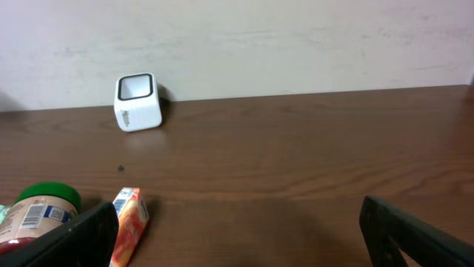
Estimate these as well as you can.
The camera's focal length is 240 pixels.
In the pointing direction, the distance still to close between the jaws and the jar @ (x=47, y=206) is 12.1 centimeters.
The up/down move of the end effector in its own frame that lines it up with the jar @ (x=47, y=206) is 10.2 centimeters down.
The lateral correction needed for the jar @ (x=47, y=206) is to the left.
